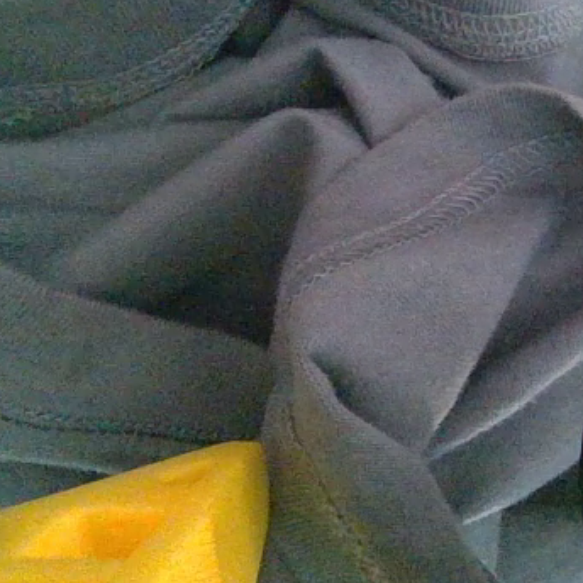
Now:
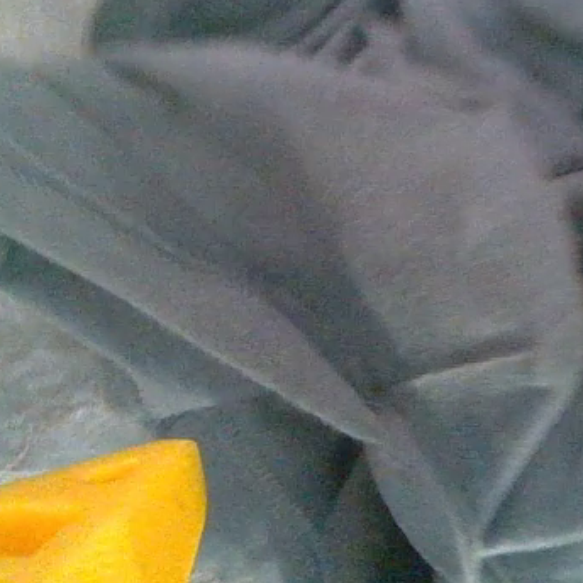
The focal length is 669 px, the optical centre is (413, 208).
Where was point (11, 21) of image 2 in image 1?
out of view
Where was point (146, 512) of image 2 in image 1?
on the gripper
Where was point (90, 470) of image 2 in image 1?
on the gripper
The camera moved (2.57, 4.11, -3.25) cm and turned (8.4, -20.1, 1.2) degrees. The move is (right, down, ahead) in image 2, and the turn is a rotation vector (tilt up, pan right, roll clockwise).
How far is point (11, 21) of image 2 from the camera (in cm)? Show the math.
Same point in image 1: out of view, so can't triangulate
Depth by eye ≈ 17.1 cm
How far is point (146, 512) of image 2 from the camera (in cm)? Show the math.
Same point in image 1: it moves with the camera, so can't triangulate
Depth by eye ≈ 7.7 cm
